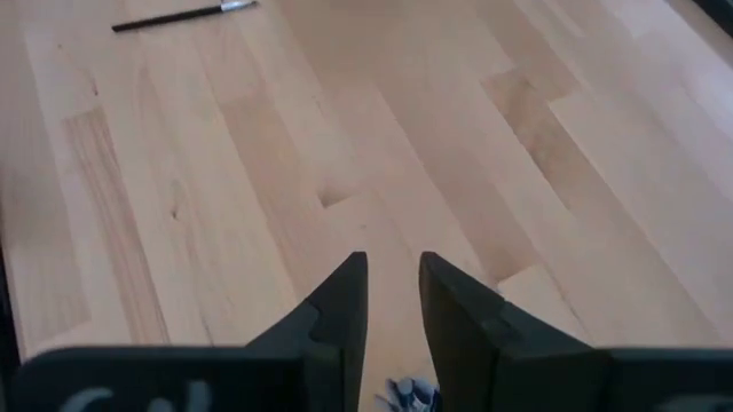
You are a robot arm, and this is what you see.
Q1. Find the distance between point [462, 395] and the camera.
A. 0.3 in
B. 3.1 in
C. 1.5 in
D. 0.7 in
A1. B.

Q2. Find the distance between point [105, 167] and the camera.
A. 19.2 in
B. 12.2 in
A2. B.

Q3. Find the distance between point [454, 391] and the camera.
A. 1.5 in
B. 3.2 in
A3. B.

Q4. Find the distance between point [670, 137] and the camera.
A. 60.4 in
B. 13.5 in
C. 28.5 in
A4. B.

